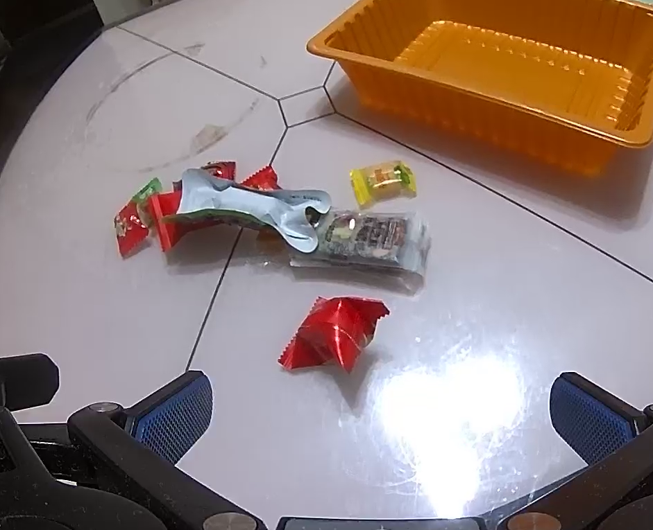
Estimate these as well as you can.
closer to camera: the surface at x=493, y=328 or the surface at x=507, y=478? the surface at x=507, y=478
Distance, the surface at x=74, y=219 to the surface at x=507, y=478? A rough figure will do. approx 0.40 meters
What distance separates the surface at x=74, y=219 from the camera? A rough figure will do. Approximately 0.43 meters.
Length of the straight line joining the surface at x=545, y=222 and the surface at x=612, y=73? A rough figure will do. Looks like 0.20 meters.
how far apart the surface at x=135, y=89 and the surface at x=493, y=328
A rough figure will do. About 0.46 meters, straight-line.
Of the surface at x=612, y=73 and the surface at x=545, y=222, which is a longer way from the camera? The more distant is the surface at x=612, y=73.
